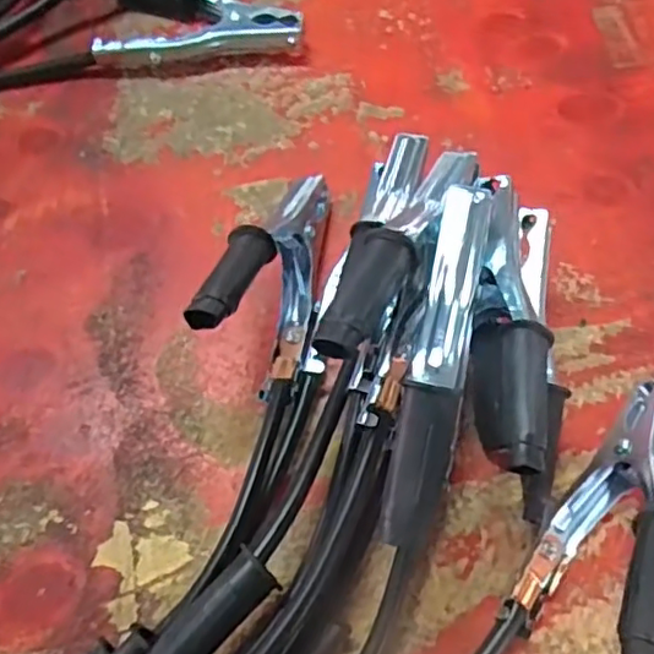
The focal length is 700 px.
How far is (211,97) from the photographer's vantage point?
468mm

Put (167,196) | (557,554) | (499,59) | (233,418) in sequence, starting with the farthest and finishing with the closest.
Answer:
(499,59), (167,196), (233,418), (557,554)

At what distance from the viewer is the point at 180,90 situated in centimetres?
47.4

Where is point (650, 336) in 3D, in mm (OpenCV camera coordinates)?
(175, 5, 370)

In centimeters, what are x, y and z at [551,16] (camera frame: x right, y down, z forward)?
(16.1, -22.2, 49.1)

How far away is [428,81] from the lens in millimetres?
467

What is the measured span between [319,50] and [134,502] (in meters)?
0.321

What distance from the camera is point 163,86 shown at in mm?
477

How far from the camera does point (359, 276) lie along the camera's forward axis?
0.916 ft

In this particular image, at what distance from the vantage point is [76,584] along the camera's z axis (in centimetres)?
32.5

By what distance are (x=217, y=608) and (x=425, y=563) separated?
0.098m

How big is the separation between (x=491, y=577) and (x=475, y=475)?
0.158 ft

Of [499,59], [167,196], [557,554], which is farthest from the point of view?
[499,59]

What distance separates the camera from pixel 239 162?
0.442 meters

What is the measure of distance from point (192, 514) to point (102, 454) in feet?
0.187

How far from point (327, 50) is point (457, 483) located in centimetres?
31.0

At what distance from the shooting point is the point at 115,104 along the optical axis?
46.9 cm

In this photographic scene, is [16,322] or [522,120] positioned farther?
[522,120]

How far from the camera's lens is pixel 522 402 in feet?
0.872

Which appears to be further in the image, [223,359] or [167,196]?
[167,196]

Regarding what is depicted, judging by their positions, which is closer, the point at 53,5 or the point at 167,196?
the point at 167,196

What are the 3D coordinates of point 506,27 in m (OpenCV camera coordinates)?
(0.128, -0.213, 0.489)

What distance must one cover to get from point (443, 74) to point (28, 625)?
40.1 cm
